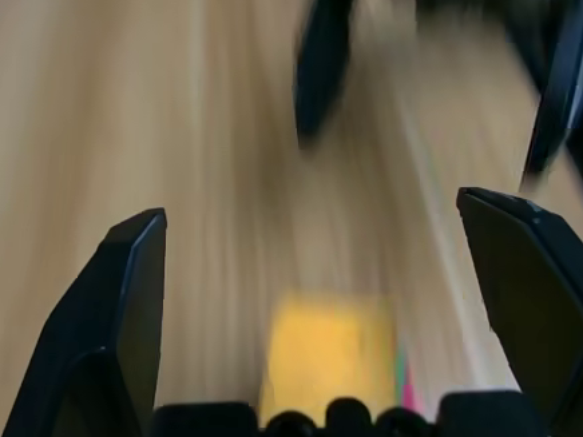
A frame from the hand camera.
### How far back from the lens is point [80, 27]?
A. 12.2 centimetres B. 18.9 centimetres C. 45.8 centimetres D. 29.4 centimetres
C

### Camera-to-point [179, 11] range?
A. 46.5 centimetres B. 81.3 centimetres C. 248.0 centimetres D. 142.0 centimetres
A

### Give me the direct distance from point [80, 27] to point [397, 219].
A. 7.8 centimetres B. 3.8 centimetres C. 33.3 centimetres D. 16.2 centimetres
C

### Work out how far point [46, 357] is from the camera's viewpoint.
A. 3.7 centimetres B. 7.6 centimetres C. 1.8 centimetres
B

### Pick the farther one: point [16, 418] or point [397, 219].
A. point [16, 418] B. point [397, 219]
B

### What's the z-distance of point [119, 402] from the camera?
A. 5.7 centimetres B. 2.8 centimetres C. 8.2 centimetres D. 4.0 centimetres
C

